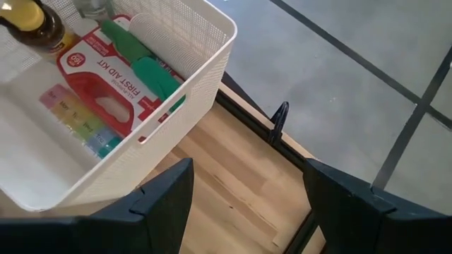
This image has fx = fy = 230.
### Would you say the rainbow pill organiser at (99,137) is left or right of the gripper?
Left.

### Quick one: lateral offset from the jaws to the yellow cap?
Left: 322 mm.

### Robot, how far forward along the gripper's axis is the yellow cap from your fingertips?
Around 277 mm.

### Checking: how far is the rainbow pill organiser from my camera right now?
Around 421 mm.

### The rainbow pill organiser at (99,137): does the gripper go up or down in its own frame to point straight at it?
Down.

